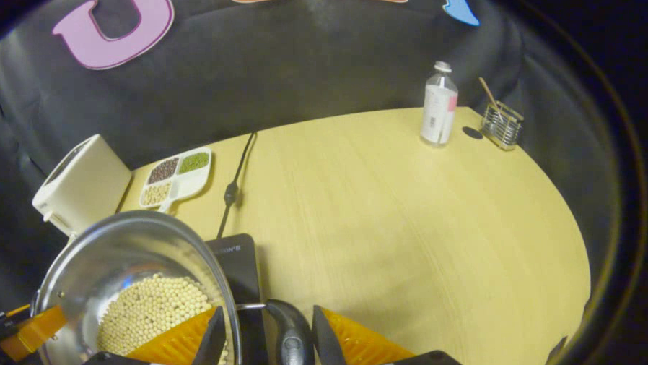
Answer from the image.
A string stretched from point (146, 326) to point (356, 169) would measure 392 mm.
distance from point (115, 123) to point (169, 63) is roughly 198 mm
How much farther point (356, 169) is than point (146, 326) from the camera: 264 mm.
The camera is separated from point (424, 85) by 519 mm.
